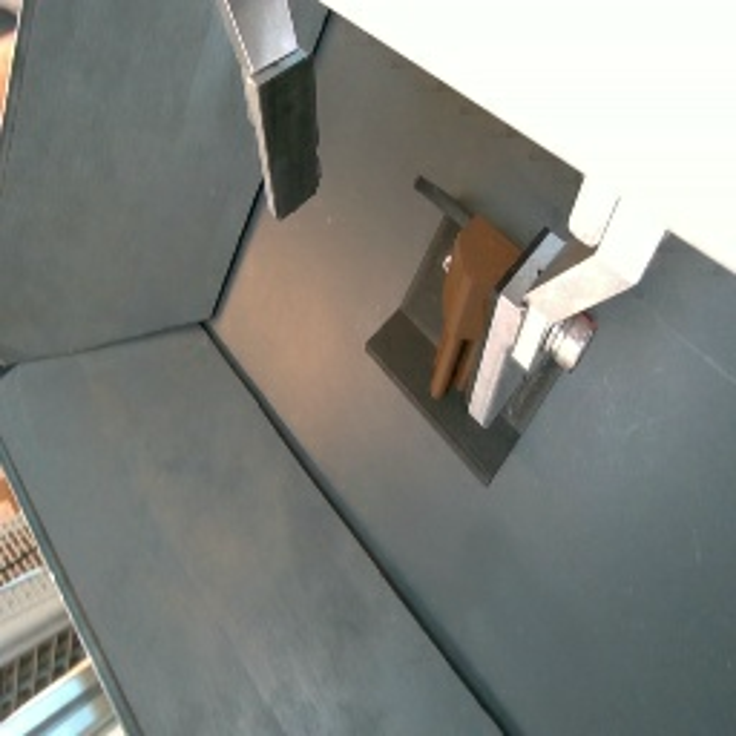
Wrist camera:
<question>Camera-to-spot at pixel (x=409, y=559) range? Measure in cm. A rough figure will do.</question>
<answer>38 centimetres</answer>
<question>Which is further into the scene, the spot at pixel (x=260, y=613) or the spot at pixel (x=145, y=435)?</question>
<answer>The spot at pixel (x=145, y=435)</answer>
<question>What's the camera's distance to the spot at pixel (x=297, y=616)? Measure in cm. A rough figure will do.</question>
<answer>37 centimetres</answer>
<question>Distance of the spot at pixel (x=297, y=697) from the lens? Measure in cm. A rough figure will do.</question>
<answer>35 centimetres</answer>
<question>Depth estimate for the spot at pixel (x=447, y=179), please. Measure in cm. A rough figure will do.</question>
<answer>34 centimetres</answer>
<question>What's the distance to the spot at pixel (x=257, y=587) from the camera position? Measure in cm. A rough figure will do.</question>
<answer>38 centimetres</answer>
<question>Measure the straight-line distance from the spot at pixel (x=447, y=179) to the spot at pixel (x=409, y=559). Measure in cm. A rough figure will do.</question>
<answer>24 centimetres</answer>
